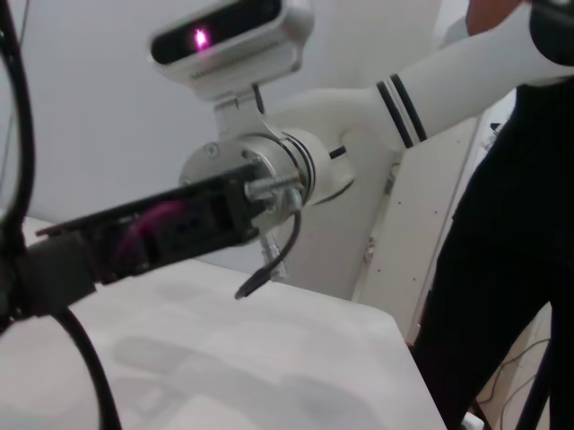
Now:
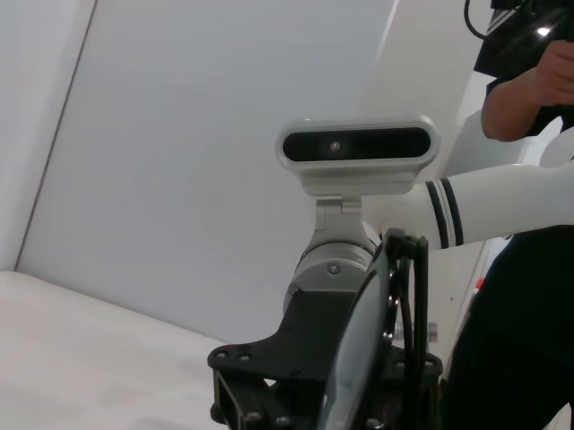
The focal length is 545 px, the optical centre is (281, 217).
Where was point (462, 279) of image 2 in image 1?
[446, 193]
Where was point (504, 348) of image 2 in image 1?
[485, 253]
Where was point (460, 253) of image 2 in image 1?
[444, 167]
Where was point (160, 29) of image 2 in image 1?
out of view
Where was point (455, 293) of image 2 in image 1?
[439, 207]
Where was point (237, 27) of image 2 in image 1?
out of view
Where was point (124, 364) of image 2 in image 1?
[112, 289]
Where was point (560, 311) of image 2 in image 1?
[538, 213]
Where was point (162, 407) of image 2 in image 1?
[152, 326]
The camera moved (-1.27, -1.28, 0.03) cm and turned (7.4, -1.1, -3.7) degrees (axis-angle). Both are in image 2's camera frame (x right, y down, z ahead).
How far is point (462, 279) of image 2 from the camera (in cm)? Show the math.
Same point in image 1: (446, 193)
Lens distortion: small
Without the rotation = (446, 193) rotated by (-7.4, 1.1, 3.7) degrees = (457, 275)
Parallax in x = 457 - 462 = -5 px, too small to triangulate
Depth by eye ≈ 173.6 cm
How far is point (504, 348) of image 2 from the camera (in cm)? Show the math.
Same point in image 1: (485, 253)
Lens distortion: small
Without the rotation = (485, 253) rotated by (-7.4, 1.1, 3.7) degrees = (496, 339)
Parallax in y = 339 - 348 = -9 px, too small to triangulate
Depth by eye ≈ 91.6 cm
